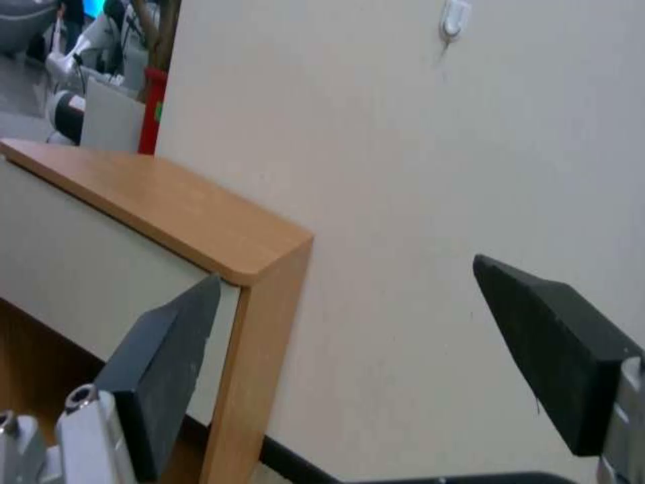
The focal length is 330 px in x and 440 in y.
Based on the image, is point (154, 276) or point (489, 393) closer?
point (154, 276)

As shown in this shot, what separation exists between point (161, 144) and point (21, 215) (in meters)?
0.330

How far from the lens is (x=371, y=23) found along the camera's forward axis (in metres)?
0.605

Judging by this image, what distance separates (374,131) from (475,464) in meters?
0.543

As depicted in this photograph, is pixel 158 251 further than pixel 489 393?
No

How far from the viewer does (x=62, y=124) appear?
122.4cm

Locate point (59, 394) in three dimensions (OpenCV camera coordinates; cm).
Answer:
(-51.3, 22.0, 62.7)

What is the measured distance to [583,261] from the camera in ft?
1.876

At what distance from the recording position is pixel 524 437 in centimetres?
62.9

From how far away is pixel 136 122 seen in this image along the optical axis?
0.975 metres

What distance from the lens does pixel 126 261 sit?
39.9cm

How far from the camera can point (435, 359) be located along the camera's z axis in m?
0.650

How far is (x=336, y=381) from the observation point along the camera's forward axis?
27.66 inches

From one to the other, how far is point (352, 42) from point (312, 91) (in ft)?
0.331

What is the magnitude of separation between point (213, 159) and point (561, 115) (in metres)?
0.663

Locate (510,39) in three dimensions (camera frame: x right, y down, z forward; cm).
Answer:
(32.4, -26.4, 55.9)

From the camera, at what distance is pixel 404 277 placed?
645 mm

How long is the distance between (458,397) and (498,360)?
0.309 feet

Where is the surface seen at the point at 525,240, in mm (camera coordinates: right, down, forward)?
(369, -4, 589)

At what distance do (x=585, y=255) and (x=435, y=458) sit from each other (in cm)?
40.8

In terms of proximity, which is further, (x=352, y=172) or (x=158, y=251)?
(x=352, y=172)
